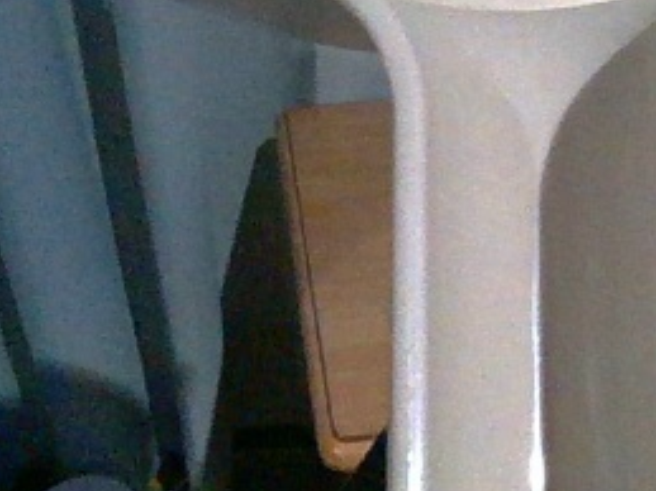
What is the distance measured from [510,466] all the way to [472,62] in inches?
1.62

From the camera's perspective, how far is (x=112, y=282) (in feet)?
3.149

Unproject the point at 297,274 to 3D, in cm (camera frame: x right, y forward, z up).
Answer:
(-2.0, 72.5, -2.0)

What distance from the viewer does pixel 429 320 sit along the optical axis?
82mm

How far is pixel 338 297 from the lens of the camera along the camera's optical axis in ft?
2.286

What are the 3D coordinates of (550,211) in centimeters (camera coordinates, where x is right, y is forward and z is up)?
(2.2, 9.7, 0.3)

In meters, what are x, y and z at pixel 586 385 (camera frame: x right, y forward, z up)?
(0.022, 0.086, -0.012)

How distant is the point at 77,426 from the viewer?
3.353ft

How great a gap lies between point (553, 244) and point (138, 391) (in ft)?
3.224

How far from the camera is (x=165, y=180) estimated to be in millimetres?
862

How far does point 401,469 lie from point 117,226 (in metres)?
0.900

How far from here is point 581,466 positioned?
0.275 ft

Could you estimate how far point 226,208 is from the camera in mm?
951

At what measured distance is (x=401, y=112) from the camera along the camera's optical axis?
0.281 feet

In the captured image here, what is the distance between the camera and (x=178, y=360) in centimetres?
100.2
